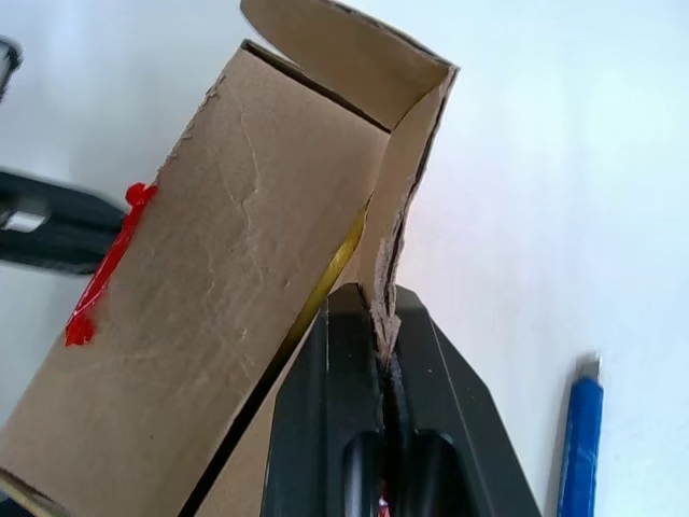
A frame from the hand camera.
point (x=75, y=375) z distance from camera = 0.11 m.
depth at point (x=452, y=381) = 0.06 m.
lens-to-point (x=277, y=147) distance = 0.11 m.
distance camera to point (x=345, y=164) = 0.11 m.
